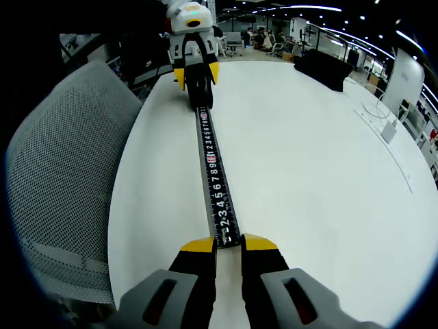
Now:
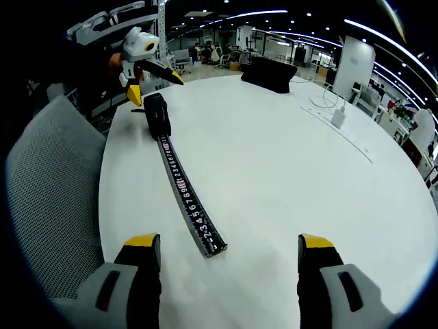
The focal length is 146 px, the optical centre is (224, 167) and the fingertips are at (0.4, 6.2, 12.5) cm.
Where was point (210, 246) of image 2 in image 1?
[223, 237]
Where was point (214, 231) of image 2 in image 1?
[234, 220]
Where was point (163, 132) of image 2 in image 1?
[203, 104]
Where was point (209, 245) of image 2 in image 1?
[222, 236]
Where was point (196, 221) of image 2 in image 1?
[216, 203]
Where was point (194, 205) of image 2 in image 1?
[219, 185]
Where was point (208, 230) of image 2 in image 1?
[227, 218]
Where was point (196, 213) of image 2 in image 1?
[219, 194]
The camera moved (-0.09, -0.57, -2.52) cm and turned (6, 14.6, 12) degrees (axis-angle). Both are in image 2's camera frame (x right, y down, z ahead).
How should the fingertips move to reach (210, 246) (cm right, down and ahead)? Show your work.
Same point in image 1: (223, 237)
Lens distortion: too large to triangulate
Estimated depth ≈ 13.5 cm
Right of the camera ≈ -1.5 cm
Down from the camera ≈ 8.1 cm
Offset = (right, down, depth) - fingertips = (-1.5, 8.1, 13.5) - (0.4, 6.2, 12.5) = (-1.9, 1.9, 1.0) cm
Would the fingertips close on that exact spot? no
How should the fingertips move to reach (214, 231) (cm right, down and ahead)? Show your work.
Same point in image 1: (234, 220)
Lens distortion: small
Corrected for the turn = (234, 220) rotated by (-6, -14.6, -12) degrees = (209, 239)
Disparity in y = 239 - 231 = 8 px, too small to triangulate
Estimated depth ≈ 14.7 cm
Right of the camera ≈ -1.1 cm
Down from the camera ≈ 6.9 cm
Offset = (right, down, depth) - fingertips = (-1.1, 6.9, 14.7) - (0.4, 6.2, 12.5) = (-1.5, 0.7, 2.2) cm
Would the fingertips close on that exact spot? no
